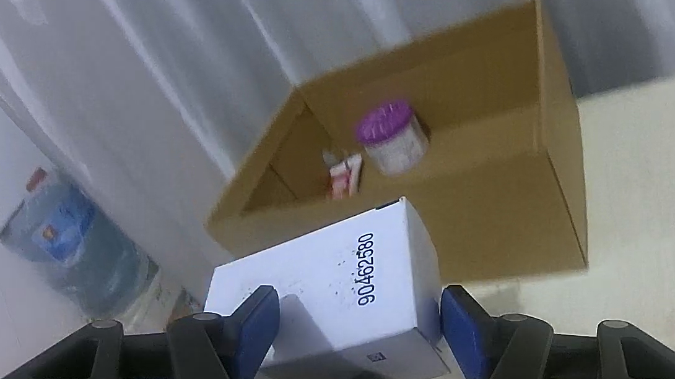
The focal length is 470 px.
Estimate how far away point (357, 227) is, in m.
0.144
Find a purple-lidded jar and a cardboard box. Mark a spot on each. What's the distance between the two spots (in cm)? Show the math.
Purple-lidded jar: pixel (392, 136), depth ~ 44.5 cm
Cardboard box: pixel (495, 189), depth ~ 25.0 cm
Offset across the image ~ 6.4 cm
Depth offset = 44.5 - 25.0 = 19.5 cm
Total distance = sqrt(offset across the image**2 + depth offset**2) = sqrt(6.4**2 + 19.5**2) = 20.5 cm
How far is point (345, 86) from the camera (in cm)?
49.4
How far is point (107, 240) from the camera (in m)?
1.018
